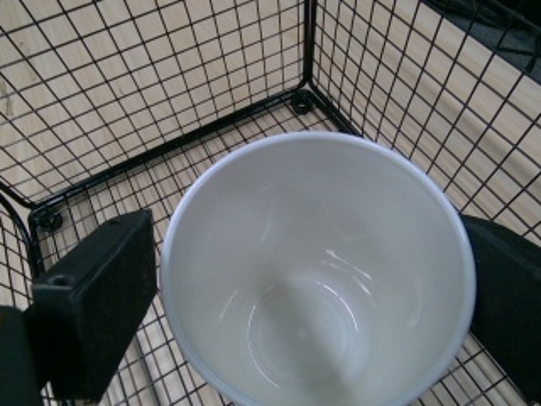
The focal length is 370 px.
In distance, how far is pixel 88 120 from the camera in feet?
0.852

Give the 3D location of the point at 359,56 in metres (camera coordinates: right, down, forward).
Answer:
(0.067, -0.110, 0.278)

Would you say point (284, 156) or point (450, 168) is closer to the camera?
point (284, 156)

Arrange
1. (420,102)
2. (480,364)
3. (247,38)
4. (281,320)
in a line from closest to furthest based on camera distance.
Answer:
(281,320) → (480,364) → (420,102) → (247,38)

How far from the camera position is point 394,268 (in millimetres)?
101

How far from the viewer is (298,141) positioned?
9.2 centimetres

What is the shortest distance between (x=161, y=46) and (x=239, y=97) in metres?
0.090

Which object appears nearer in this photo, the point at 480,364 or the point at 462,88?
the point at 480,364

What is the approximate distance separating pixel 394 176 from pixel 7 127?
28.3 cm

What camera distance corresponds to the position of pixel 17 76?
287 mm

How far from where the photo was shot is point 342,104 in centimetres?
25.0

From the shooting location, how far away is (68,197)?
0.727ft

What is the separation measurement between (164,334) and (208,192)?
11.8 centimetres

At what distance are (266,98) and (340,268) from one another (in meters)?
0.163

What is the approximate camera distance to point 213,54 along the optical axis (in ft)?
0.943

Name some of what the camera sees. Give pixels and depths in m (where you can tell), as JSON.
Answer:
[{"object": "black wire basket", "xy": [306, 51]}, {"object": "white cup", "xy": [318, 273], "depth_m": 0.121}]

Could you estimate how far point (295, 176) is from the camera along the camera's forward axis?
3.95 inches

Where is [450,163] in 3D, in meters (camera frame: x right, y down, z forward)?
(0.108, -0.024, 0.223)
